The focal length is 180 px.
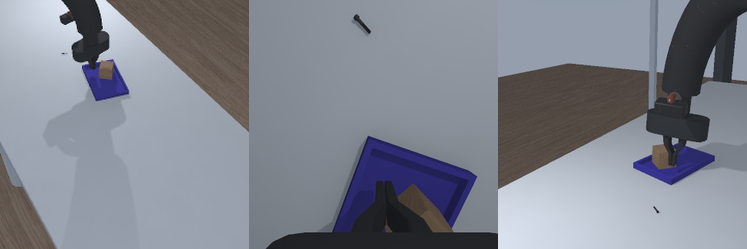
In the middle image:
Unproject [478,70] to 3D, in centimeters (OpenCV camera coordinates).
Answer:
(9.8, -5.1, 16.8)

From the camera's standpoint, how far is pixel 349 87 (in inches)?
6.39

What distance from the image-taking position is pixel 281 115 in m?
0.162

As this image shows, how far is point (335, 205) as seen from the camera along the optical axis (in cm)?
18.2

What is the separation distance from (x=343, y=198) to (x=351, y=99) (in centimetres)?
10.3

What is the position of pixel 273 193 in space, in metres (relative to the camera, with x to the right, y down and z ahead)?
(-0.101, 0.069, 0.175)

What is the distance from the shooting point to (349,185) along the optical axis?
0.179 meters

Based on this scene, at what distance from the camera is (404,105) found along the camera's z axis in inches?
6.65

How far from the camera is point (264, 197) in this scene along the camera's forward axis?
175 mm

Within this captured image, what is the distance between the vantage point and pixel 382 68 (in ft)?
0.530

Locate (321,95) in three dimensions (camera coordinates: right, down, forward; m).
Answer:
(-0.049, -0.027, 0.162)

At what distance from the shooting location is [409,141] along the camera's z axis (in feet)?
0.577

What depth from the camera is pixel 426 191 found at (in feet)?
0.602

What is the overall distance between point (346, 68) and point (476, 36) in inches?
4.80
